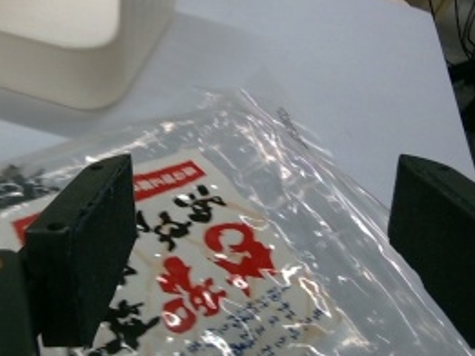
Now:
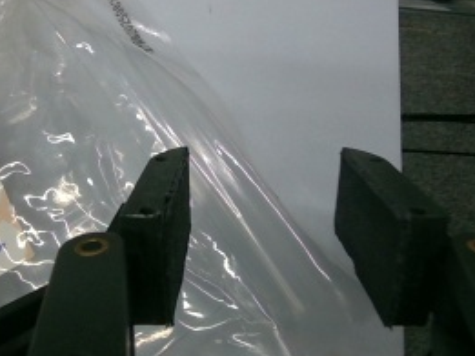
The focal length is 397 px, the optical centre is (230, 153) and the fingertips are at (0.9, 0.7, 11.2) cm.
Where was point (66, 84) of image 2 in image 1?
[294, 186]
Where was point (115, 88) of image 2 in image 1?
[326, 191]
